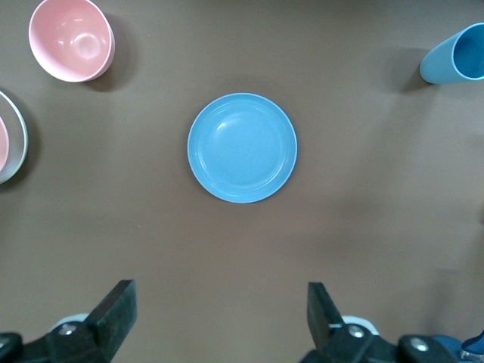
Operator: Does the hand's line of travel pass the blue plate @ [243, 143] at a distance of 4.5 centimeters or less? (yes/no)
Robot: no
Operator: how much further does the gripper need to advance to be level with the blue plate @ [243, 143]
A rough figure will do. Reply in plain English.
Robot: To be level with the blue plate @ [243, 143], the gripper must still advance 40 centimeters.
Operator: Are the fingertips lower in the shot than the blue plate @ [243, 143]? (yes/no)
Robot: Yes.
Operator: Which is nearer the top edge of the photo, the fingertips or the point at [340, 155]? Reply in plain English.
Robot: The point at [340, 155] is nearer the top of the photo than the fingertips.
